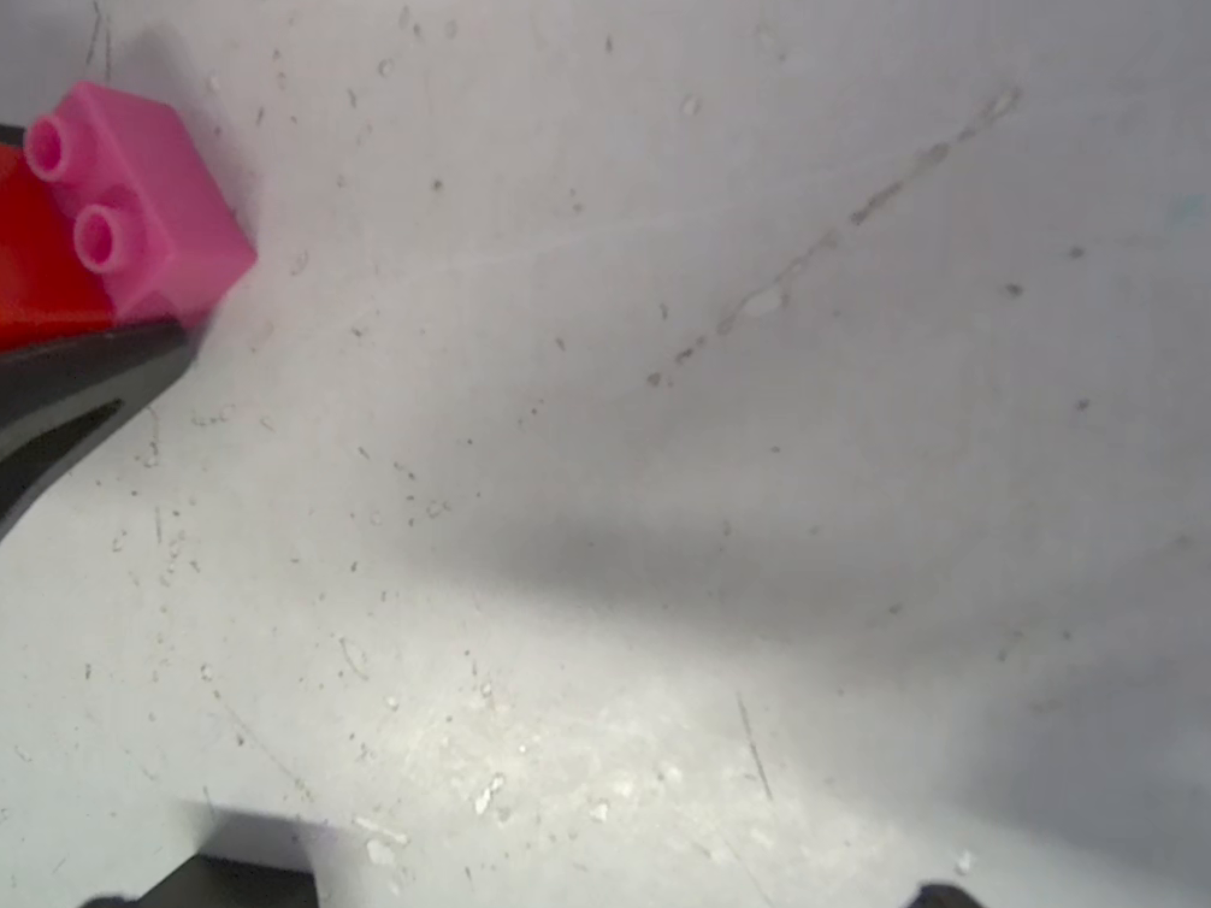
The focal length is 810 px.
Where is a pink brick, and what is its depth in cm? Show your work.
Location: (107, 147)
Edge pixels: (72, 241), (205, 166)
Size in the image = sqrt((205 - 72)^2 + (241 - 166)^2) = 153 px
Actual size: about 2.5 cm
Distance from the camera = focal length * actual size / size in the image = 810 * 2.5 / 153 = 13.2 cm
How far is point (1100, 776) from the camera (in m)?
0.103
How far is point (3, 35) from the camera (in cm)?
15.8
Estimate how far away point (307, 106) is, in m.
0.134
